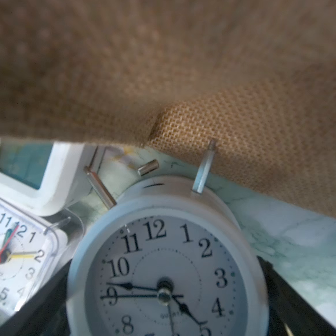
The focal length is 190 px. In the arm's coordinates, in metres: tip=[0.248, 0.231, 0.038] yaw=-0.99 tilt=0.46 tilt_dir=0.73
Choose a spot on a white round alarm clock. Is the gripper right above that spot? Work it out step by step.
White round alarm clock: pixel (158, 288)
Spot straight below the gripper: (157, 269)
Gap right in the image ≈ 0.001 m
Gap up in the image ≈ 0.002 m
Image right, in the arm's axes = (cos(yaw), sin(yaw)) = (cos(-0.99), sin(-0.99)) = (0.549, -0.836)
Image up, in the arm's axes = (-sin(yaw), cos(yaw)) = (0.836, 0.549)
Move = gap right × image right + gap up × image up = 0.001 × (0.549, -0.836) + 0.002 × (0.836, 0.549) = (0.002, 0.000) m
New position = tip + move = (0.248, 0.231) + (0.002, 0.000) = (0.250, 0.231) m
Length of the move = √(0.002² + 0.000²) = 0.002 m
Lined up (within 0.02 m)? 0.002 < 0.02, so yes
